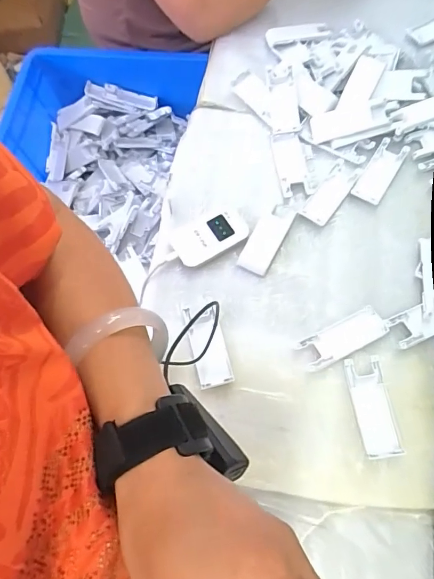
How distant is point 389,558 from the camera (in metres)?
0.422

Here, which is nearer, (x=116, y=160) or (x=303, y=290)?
(x=303, y=290)

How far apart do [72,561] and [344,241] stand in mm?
467

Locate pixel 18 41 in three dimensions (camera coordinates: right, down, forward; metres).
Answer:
(-0.799, -0.996, 1.711)

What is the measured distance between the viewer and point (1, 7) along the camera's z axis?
5.344 ft

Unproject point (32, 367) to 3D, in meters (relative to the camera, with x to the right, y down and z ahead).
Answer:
(-0.090, 0.038, 0.207)

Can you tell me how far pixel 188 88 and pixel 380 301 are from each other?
0.584 metres

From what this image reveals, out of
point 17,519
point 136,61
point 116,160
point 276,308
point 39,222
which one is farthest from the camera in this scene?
point 116,160

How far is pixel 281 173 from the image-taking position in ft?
1.954

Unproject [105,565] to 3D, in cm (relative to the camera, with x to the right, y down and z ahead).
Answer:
(-5.5, 13.6, 21.0)

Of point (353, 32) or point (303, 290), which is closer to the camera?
point (303, 290)

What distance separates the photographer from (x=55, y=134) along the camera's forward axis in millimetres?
869

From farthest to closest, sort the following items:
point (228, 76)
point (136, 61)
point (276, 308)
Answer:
point (136, 61) > point (228, 76) > point (276, 308)

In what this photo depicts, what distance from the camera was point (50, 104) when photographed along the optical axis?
88.2 cm

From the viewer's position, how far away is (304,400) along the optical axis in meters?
0.476

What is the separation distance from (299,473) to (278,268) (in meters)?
0.243

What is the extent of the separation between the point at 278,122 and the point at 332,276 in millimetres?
254

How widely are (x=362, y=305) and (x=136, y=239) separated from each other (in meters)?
0.406

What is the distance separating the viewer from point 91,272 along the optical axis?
0.907 feet

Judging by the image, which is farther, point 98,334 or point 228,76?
point 228,76

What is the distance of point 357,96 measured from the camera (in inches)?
23.78

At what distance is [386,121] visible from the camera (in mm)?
603

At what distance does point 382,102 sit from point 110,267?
50.2 centimetres
